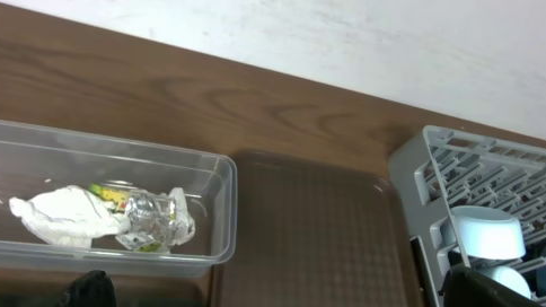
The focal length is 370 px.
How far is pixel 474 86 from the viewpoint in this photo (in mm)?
736

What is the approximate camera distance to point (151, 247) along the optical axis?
397mm

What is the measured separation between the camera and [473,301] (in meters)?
0.082

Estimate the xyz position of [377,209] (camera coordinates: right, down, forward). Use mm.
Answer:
(171, 92, 598)

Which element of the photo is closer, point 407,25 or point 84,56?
point 84,56

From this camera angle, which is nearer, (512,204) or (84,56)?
(84,56)

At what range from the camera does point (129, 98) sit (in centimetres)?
56.6

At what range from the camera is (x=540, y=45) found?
656 millimetres

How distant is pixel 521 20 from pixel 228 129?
20.85 inches

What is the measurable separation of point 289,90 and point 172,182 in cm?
30.9

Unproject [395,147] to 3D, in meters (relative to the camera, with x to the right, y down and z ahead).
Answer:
(0.234, -0.012, 0.698)

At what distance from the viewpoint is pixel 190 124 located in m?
0.576

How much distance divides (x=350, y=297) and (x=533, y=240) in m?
0.361

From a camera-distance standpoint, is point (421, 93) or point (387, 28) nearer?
point (387, 28)

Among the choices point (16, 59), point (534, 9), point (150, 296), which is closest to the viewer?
point (150, 296)

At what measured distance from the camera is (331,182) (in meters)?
0.597

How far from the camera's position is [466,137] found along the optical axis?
632 millimetres

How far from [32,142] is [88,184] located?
8.8 centimetres

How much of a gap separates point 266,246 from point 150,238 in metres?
0.170

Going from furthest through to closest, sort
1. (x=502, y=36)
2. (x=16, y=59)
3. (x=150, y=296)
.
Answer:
(x=502, y=36)
(x=16, y=59)
(x=150, y=296)

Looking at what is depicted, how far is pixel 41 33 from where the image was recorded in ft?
1.904

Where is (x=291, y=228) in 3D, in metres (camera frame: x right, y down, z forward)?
(0.027, 0.108, 0.528)

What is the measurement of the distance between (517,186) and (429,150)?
0.304 m
